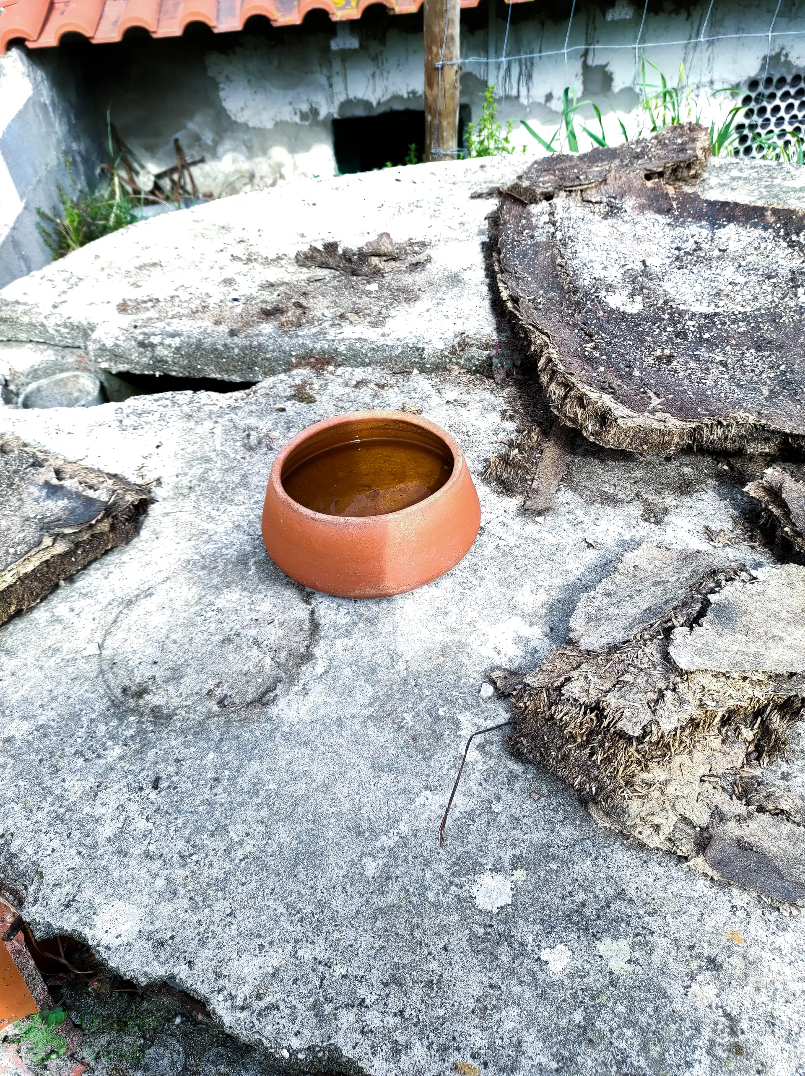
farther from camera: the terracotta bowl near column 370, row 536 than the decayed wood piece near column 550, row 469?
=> Nope.
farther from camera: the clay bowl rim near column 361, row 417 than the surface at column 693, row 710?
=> Yep.
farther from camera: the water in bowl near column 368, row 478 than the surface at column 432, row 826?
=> Yep.
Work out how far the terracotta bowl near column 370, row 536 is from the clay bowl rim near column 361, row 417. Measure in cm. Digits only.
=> 13.4
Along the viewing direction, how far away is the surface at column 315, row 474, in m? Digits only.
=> 0.918
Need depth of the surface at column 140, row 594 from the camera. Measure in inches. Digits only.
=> 35.4
